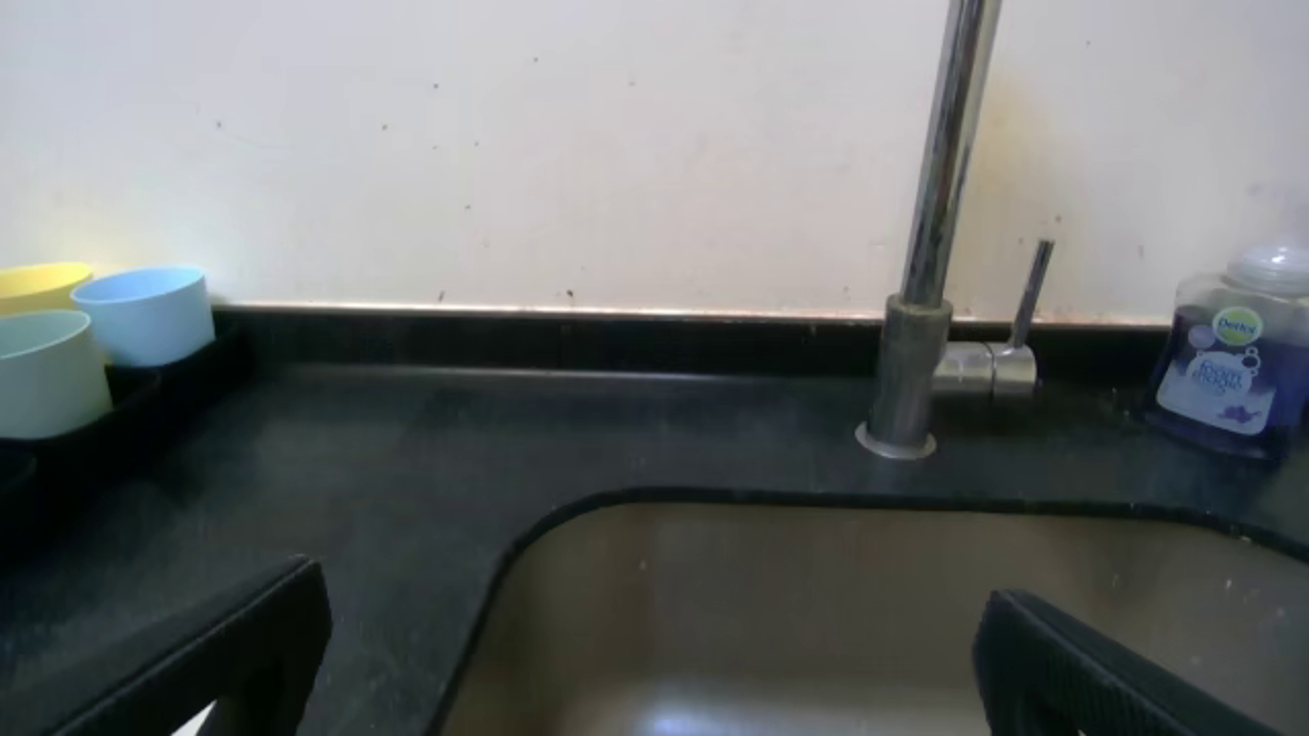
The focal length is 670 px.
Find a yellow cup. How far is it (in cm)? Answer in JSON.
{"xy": [33, 285], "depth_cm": 48.6}
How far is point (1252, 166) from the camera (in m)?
0.48
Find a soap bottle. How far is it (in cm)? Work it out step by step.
Position in the image: (1230, 385)
Edges: (1212, 447), (1272, 243)
Size in pixels = √((1272 - 1212)² + (447 - 243)²) = 213 px
Actual size ≈ 14.1 cm
Distance from the camera = focal length × actual size / size in pixels = 670 × 14.1 / 213 = 44.4 cm
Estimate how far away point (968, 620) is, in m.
0.40
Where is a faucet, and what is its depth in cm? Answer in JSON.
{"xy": [925, 364], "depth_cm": 42.5}
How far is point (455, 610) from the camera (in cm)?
31.6
